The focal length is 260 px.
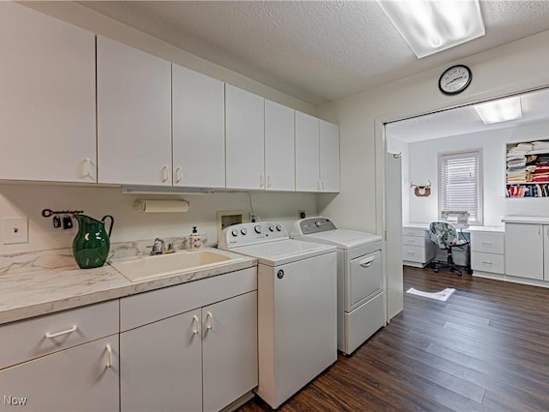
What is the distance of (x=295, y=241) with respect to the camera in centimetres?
238

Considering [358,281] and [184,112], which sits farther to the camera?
[358,281]

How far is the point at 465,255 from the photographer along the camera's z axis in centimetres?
441

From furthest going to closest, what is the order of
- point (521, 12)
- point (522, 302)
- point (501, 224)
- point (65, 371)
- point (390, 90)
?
point (501, 224)
point (522, 302)
point (390, 90)
point (521, 12)
point (65, 371)

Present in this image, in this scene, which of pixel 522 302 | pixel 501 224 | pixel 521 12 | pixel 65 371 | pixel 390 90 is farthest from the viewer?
pixel 501 224

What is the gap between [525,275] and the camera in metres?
3.64

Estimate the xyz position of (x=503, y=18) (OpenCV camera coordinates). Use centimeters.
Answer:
(149, -122, 164)

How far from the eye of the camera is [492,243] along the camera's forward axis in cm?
393

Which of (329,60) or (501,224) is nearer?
(329,60)

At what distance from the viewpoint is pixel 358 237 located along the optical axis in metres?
2.49

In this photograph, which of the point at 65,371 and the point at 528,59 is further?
the point at 528,59

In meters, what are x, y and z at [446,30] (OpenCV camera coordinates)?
(1.15, -1.17, 1.71)

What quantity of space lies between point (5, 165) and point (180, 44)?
4.51 ft

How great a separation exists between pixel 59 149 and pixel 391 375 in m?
2.51

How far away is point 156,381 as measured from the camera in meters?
1.30

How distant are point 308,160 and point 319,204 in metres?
0.85

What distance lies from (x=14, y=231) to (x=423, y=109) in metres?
3.08

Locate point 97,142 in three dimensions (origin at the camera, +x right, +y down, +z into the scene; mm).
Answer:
(-912, -327, 1373)

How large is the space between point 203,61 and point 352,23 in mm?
1185

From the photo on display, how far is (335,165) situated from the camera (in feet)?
9.69

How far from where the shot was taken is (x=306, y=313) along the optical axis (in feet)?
5.93

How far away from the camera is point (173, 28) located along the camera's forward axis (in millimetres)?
1774

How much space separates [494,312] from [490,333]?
561mm
